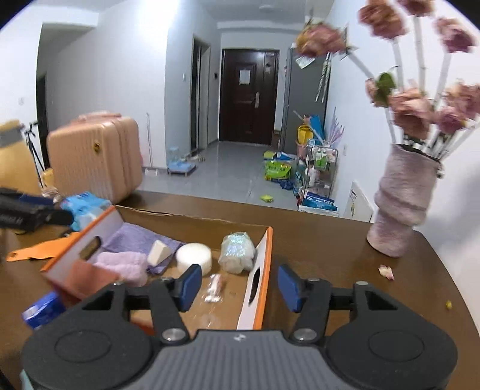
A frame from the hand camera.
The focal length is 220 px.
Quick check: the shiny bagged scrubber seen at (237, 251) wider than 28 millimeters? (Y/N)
Y
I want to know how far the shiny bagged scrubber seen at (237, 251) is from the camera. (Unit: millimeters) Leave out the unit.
349
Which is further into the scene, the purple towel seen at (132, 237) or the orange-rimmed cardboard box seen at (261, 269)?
purple towel
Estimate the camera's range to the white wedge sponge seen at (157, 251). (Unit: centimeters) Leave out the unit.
35.5
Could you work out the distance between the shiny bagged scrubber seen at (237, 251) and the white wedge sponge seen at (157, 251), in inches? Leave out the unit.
5.3
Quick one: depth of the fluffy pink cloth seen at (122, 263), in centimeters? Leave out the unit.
31.3
